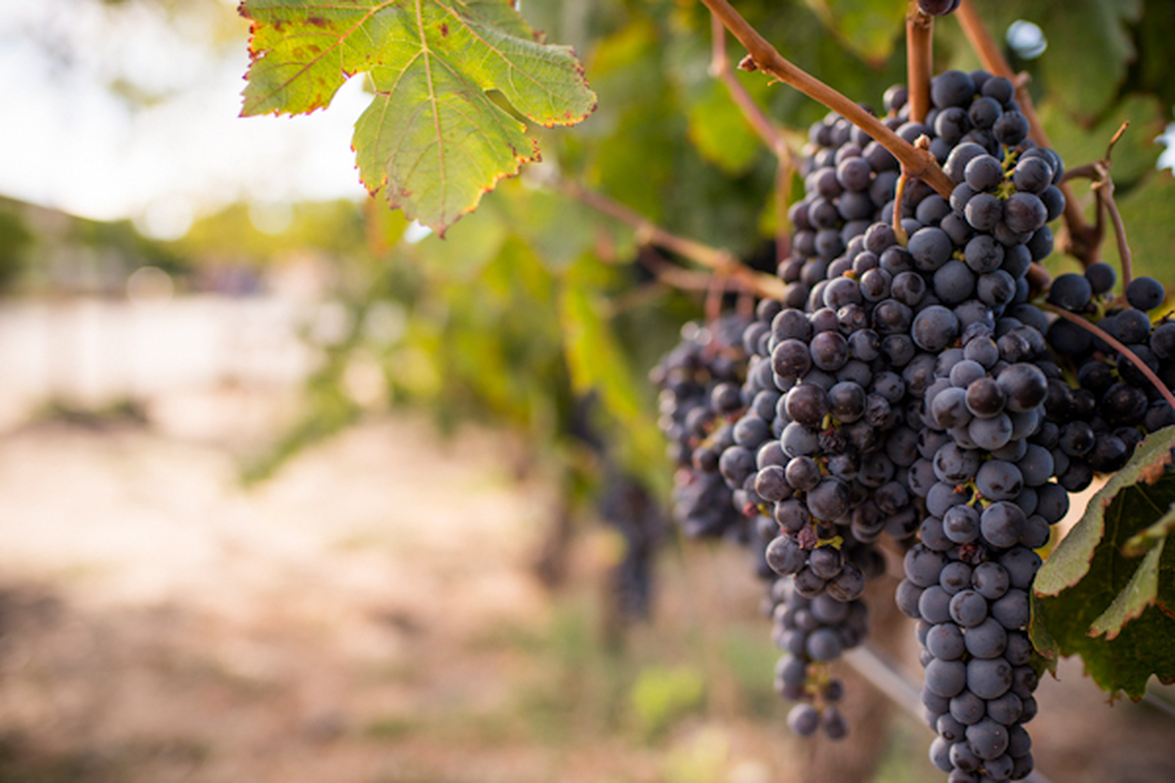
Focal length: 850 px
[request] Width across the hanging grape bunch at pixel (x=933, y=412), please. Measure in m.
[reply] 0.123 m.
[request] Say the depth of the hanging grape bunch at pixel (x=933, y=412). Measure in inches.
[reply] 9.1 in.
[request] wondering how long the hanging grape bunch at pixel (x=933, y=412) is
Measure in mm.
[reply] 200 mm.
